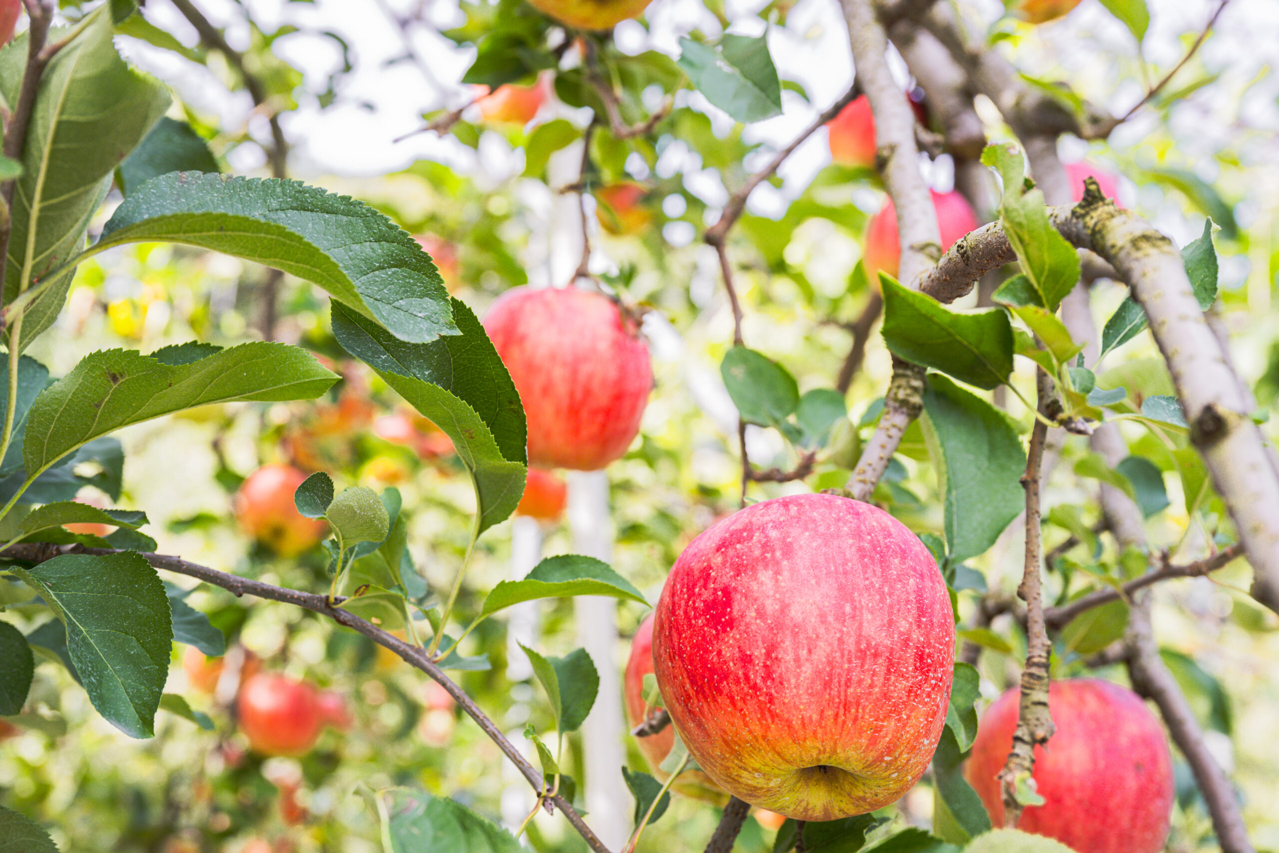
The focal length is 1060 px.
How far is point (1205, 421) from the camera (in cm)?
20.4
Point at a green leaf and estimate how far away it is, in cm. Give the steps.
Pixel: (295, 243)
Endpoints: (136, 192), (448, 294)
Apparent span = sqrt((448 - 136)^2 + (294 - 192)^2) = 328 px
Real span: about 7.9 cm
Distance from the camera = focal length * real span / apparent span = 1060 * 7.9 / 328 = 25.5 cm
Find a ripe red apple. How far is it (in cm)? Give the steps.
Pixel: (807, 655)
Endpoints: (777, 499), (841, 816)
Apparent span = sqrt((841 - 777)^2 + (816 - 499)^2) = 323 px
Real span: about 8.5 cm
Distance from the camera = focal length * real span / apparent span = 1060 * 8.5 / 323 = 27.9 cm
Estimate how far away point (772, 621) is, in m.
0.276
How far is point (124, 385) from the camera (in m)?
0.274
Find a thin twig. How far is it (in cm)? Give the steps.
Pixel: (1033, 633)
Endpoints: (1014, 825), (1041, 369)
Apparent span = sqrt((1041 - 1014)^2 + (825 - 369)^2) = 457 px
Real span: about 13.1 cm
Distance from the camera = focal length * real span / apparent span = 1060 * 13.1 / 457 = 30.4 cm
